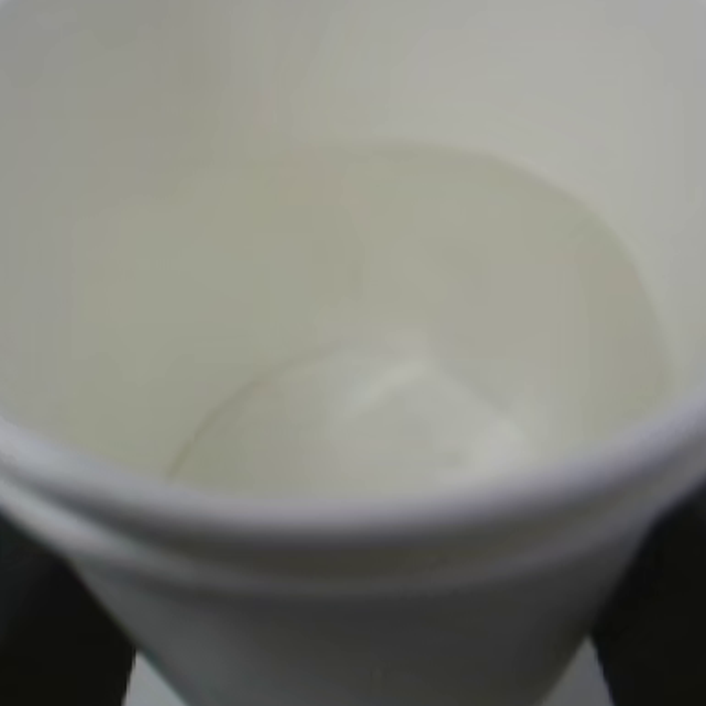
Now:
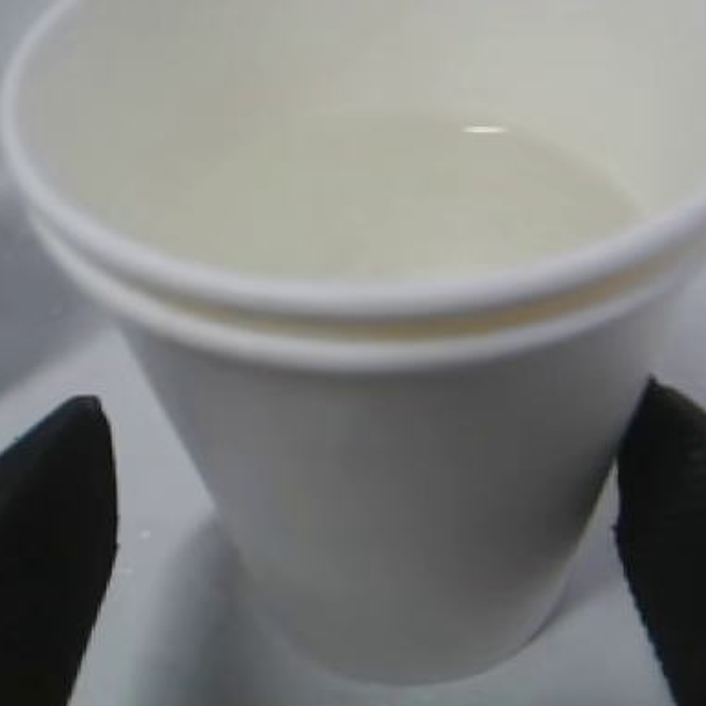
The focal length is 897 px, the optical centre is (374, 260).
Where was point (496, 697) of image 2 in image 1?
out of view
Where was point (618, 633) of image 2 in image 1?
out of view
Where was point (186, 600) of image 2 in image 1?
out of view
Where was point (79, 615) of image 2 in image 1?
on the gripper
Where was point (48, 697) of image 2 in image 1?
on the gripper
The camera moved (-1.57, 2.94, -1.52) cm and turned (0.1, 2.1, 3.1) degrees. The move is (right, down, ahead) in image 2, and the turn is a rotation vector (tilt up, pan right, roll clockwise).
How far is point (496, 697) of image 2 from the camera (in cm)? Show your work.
Match in image 1: out of view, so can't triangulate
Depth ≈ 12.9 cm
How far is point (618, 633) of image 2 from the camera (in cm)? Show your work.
Match in image 1: out of view, so can't triangulate
Depth ≈ 13.4 cm
